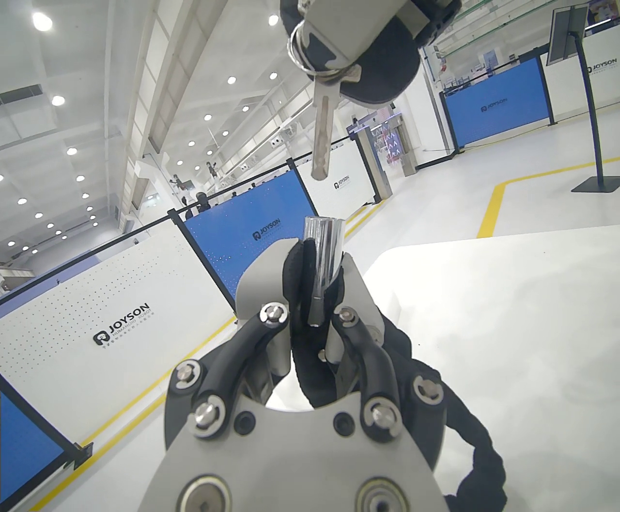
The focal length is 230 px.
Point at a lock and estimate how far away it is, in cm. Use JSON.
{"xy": [322, 242], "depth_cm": 10.4}
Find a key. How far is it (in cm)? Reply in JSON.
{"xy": [320, 140], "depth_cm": 9.6}
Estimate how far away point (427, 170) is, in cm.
427.9
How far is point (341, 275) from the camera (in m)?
0.108
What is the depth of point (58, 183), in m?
4.534
